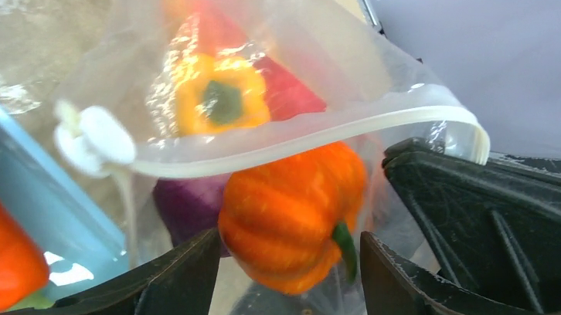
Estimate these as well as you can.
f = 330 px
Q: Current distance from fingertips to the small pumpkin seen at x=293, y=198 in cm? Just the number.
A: 3.6
